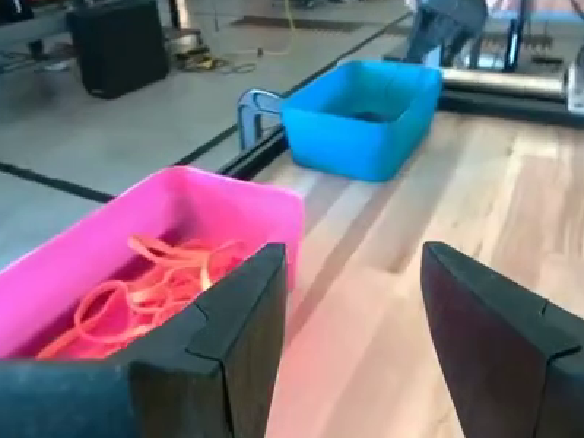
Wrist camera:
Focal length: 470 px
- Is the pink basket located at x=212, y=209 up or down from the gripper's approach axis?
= down
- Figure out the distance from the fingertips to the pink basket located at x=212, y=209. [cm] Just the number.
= 27.1
